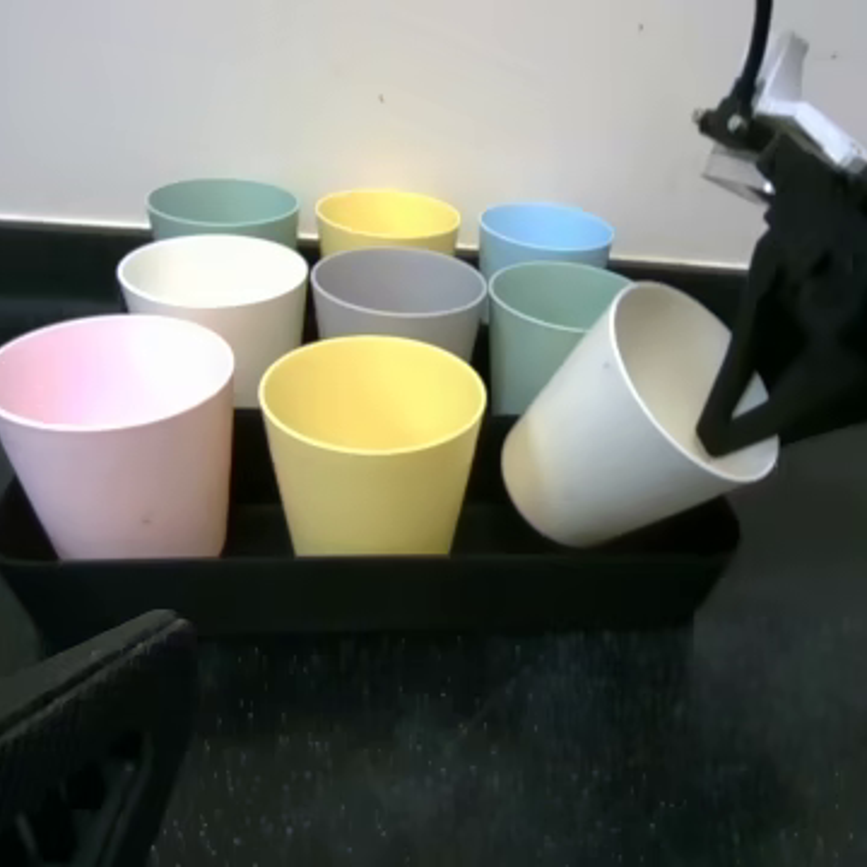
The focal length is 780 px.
I need the width of the yellow cup seen at <369, 398>.
A) 6 centimetres B) 24 centimetres C) 46 centimetres D) 12 centimetres
-> A
How far is the black tray seen at <514, 581> to the white cup seen at <610, 468>?
A) 10 centimetres B) 3 centimetres C) 6 centimetres D) 2 centimetres
-> C
Which sits in front relative to the camera, the white cup seen at <610, 468> or the yellow cup seen at <369, 398>?
A) the white cup B) the yellow cup
-> A
Using depth, how far is the pink cup seen at <102, 388> from the yellow cup seen at <369, 398>?
A) 5 centimetres B) 9 centimetres
-> B
